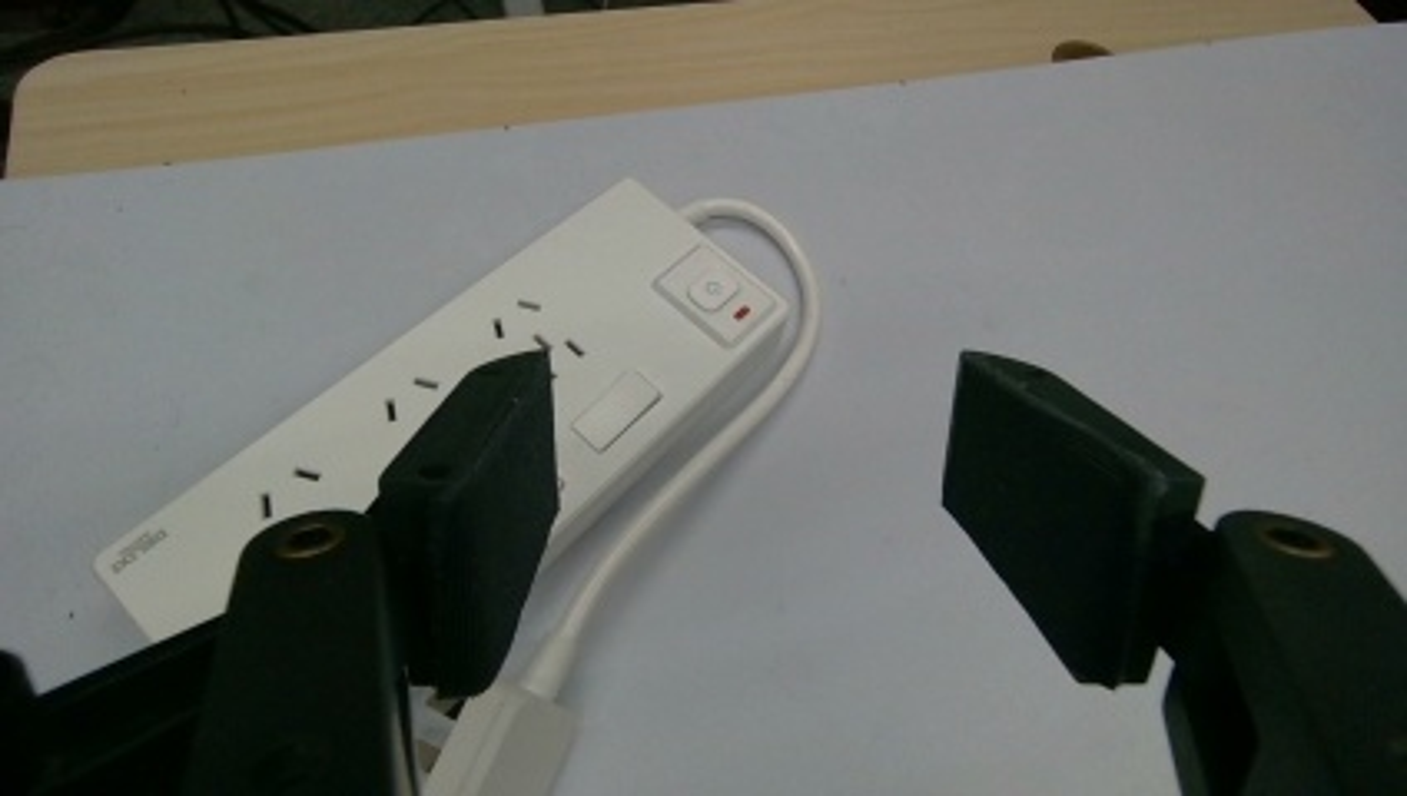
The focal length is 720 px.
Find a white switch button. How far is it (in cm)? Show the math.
Position in the image: (632, 393)
Endpoints: (589, 438), (646, 382)
Apparent size = √((646 - 589)² + (438 - 382)²) = 80 px
Real size ≈ 2.6 cm
Distance = focal length · real size / apparent size = 720 · 2.6 / 80 = 23.4 cm
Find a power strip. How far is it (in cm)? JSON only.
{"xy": [658, 323], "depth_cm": 25.1}
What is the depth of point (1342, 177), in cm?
37.5
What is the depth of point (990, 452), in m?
0.097
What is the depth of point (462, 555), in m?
0.075
